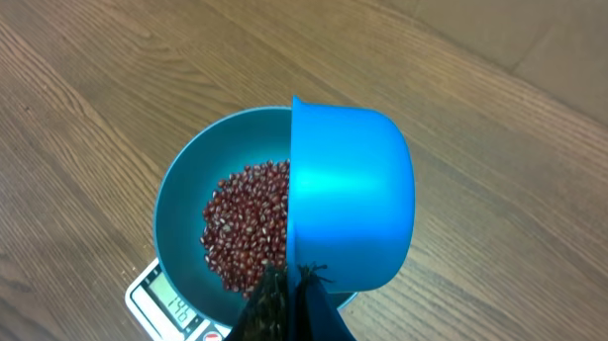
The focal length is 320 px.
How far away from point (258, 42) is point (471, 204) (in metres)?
0.33

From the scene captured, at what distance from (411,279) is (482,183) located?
0.432 feet

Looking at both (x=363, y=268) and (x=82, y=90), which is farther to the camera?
(x=82, y=90)

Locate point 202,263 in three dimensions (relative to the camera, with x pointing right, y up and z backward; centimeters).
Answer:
(-8.3, -7.7, -26.2)

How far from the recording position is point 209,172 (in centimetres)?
28.5

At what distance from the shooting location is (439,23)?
0.42 metres

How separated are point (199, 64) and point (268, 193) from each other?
22.8 centimetres

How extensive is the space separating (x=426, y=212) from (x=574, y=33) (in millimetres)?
240

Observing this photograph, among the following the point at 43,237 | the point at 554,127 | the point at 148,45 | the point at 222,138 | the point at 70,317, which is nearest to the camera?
the point at 222,138

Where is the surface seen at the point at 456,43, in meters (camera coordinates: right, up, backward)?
(0.201, 0.166, -0.421)

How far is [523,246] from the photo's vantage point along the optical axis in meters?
0.32

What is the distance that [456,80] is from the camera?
0.40 metres

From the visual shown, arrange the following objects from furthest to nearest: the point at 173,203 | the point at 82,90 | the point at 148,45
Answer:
the point at 148,45 > the point at 82,90 > the point at 173,203

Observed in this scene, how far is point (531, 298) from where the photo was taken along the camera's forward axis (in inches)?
11.83

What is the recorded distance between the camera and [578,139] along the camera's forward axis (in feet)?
1.19

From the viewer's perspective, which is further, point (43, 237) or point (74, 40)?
point (74, 40)

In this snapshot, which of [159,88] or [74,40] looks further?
[74,40]

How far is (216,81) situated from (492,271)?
37.1cm

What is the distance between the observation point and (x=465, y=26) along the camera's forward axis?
401mm

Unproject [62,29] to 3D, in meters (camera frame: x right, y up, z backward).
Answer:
(-0.341, 0.201, -0.443)

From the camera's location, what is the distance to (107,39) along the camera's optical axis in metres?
0.43

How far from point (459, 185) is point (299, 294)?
315 millimetres

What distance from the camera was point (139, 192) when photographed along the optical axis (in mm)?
346
